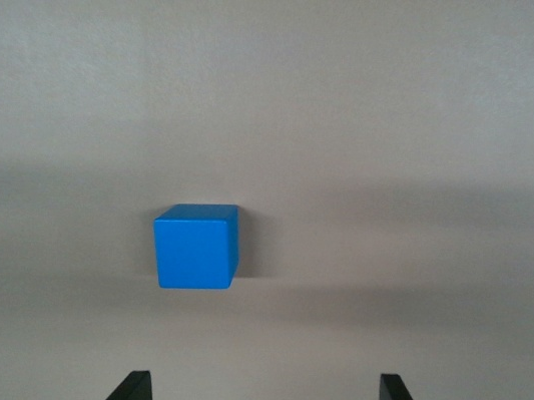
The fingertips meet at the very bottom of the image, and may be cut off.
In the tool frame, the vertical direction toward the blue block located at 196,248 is up.
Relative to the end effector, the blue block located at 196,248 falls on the left.
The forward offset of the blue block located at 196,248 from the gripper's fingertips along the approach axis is 3.9 inches.
